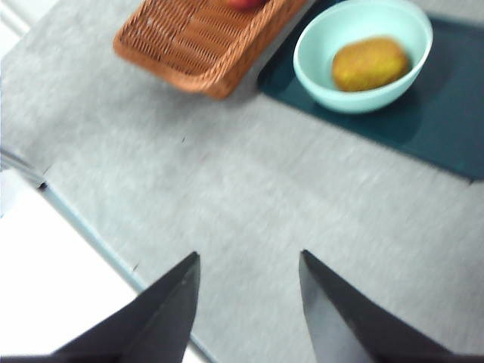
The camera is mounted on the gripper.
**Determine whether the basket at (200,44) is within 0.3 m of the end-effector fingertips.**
no

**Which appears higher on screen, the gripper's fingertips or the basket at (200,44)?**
the basket at (200,44)

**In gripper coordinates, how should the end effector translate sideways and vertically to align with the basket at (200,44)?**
left 0.064 m / up 0.076 m

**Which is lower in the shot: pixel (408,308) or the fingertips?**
pixel (408,308)

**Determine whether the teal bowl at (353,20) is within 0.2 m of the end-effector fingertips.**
no

